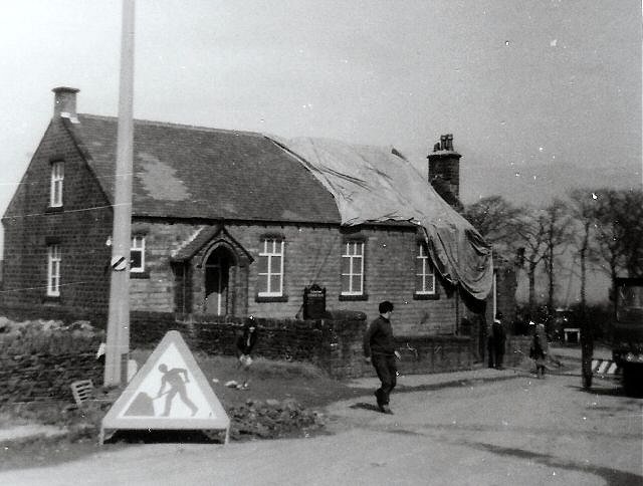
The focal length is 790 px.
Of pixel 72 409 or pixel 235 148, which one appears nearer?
pixel 72 409

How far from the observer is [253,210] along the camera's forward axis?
27.1 metres

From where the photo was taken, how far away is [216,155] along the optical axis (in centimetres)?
2934

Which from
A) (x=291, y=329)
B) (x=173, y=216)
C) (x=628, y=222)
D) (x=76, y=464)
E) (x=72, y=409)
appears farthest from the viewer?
(x=628, y=222)

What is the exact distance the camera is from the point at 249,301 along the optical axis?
26.6 meters

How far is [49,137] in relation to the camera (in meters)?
27.6

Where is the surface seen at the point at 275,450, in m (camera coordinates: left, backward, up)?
(0.57, -9.81, -2.58)

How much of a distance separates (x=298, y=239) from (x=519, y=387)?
11.3m

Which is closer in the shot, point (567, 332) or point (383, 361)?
point (383, 361)

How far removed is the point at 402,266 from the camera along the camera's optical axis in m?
31.0

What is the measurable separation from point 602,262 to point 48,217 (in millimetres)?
26730

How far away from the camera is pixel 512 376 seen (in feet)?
73.0

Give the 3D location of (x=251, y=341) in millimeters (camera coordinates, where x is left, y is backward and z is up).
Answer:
(1579, -17812, -2238)

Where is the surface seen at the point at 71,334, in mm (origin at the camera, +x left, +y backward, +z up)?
(4108, -12961, -1513)

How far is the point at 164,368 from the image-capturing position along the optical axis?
9.71 meters

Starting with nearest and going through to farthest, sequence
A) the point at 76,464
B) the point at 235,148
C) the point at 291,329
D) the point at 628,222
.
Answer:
the point at 76,464 → the point at 291,329 → the point at 235,148 → the point at 628,222

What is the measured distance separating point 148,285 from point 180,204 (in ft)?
9.35

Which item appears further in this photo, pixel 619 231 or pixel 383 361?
pixel 619 231

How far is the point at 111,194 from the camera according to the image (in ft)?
79.9

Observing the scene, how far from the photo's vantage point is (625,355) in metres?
16.6

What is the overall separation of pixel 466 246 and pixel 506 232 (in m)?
33.2

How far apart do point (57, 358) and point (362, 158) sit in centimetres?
2326

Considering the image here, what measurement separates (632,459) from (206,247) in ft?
56.5
